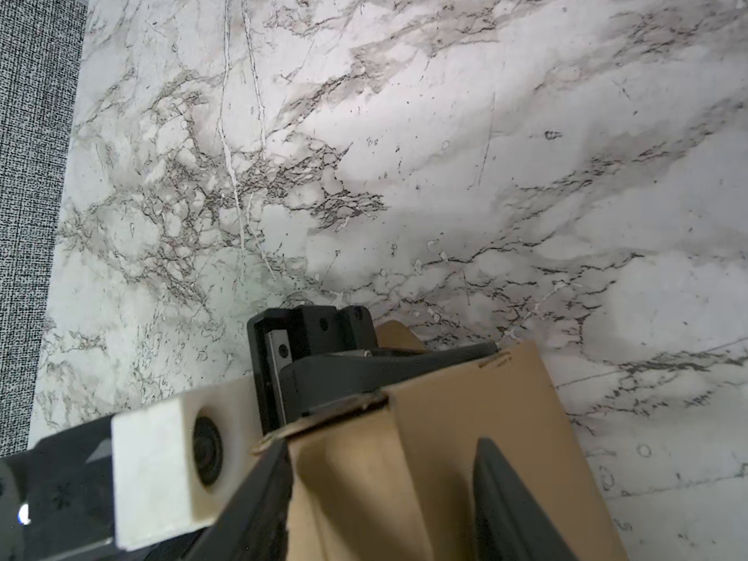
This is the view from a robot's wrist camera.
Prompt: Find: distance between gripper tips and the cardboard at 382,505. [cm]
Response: The cardboard at 382,505 is 1.0 centimeters away.

